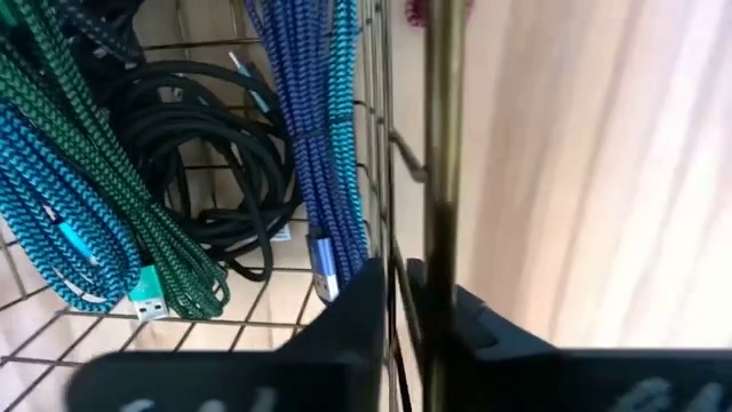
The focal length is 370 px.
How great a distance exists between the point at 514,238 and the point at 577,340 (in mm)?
74

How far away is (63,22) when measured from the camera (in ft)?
0.441

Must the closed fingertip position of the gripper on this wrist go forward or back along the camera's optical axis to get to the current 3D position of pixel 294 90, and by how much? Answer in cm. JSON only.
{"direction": "forward", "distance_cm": 2.7}

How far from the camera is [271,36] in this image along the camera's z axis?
0.438 feet

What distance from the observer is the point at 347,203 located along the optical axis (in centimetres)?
15.0

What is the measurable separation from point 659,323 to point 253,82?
9.32 inches

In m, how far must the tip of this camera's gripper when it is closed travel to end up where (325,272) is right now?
0.054

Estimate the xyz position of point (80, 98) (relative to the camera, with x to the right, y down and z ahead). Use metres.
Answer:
(-0.100, -0.039, 0.132)

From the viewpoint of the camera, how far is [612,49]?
157mm

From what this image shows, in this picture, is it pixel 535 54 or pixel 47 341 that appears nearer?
pixel 535 54

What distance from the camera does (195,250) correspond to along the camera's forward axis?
168 millimetres

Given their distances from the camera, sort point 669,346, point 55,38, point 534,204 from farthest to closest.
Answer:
point 669,346
point 534,204
point 55,38

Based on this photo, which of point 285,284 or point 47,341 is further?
point 47,341

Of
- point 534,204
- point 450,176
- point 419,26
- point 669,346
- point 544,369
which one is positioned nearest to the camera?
point 544,369

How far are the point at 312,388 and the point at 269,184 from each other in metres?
0.140

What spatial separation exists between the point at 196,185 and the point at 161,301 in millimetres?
57

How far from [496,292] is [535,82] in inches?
4.20

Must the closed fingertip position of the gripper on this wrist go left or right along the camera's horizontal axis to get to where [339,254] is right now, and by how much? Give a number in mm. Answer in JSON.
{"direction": "left", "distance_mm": 20}

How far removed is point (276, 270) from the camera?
8.21 inches

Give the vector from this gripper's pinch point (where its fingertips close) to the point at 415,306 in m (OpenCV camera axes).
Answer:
(0.004, 0.007, -0.010)

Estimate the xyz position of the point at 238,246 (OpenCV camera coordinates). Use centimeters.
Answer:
(-6.2, 1.9, 18.8)

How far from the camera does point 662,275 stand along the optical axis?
0.619 ft

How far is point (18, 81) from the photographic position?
0.128 m

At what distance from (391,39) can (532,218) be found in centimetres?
10.8

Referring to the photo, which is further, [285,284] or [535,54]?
[285,284]

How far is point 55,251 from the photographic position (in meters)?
0.149

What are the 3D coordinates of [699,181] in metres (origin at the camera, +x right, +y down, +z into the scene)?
(0.156, -0.013, 0.171)
